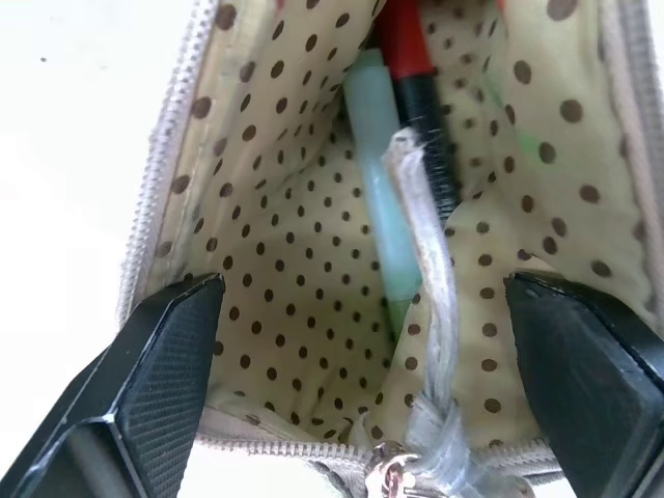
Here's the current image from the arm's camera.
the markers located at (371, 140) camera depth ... 126 millimetres
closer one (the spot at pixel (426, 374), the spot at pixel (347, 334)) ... The spot at pixel (426, 374)
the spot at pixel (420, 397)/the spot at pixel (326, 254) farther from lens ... The spot at pixel (326, 254)
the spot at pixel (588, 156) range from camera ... 68 millimetres
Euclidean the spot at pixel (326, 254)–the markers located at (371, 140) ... 40 millimetres
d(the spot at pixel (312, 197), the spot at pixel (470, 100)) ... 61 millimetres
